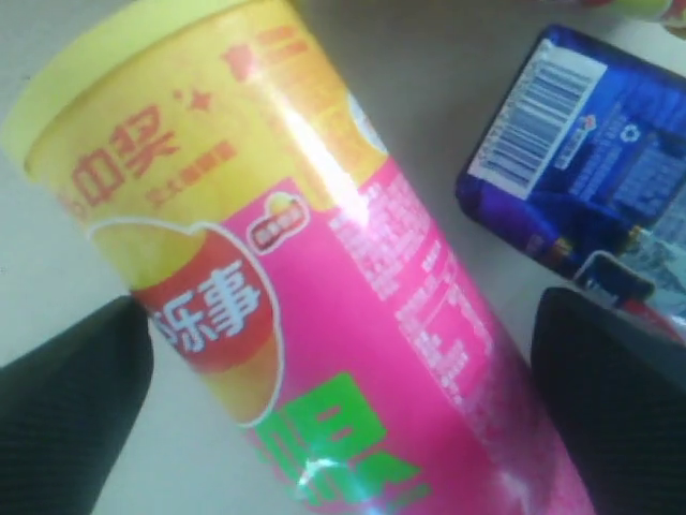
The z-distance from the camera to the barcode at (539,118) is 0.108 metres.
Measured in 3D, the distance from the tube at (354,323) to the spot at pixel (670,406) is 0.047 metres.
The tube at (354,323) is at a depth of 0.084 metres.
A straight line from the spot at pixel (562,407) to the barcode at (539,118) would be 0.057 metres long.
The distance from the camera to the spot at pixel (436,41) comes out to 0.164 metres.
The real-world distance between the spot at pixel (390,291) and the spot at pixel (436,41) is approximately 0.106 metres.
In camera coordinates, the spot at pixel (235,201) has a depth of 0.080 metres.
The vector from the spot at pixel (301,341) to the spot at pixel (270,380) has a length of 0.009 metres.
